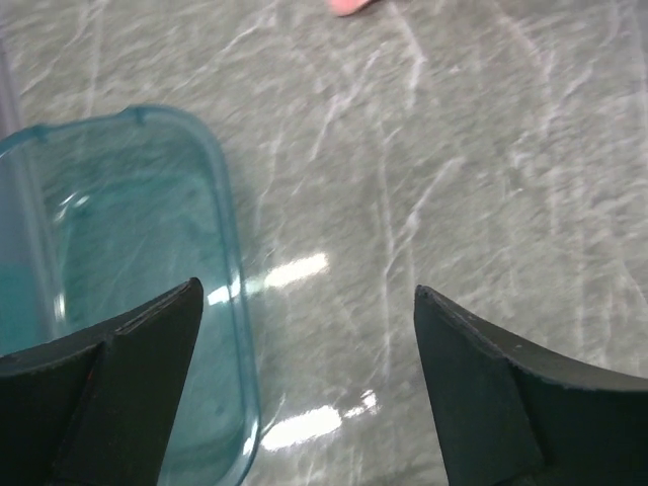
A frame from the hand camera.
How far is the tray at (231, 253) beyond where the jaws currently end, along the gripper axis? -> 7.3 inches.
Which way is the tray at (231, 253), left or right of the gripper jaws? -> Left.
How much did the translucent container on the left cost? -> Can't tell from the photo
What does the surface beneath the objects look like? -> Grey with pale, marble-like veins
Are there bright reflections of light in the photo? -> Yes, there are
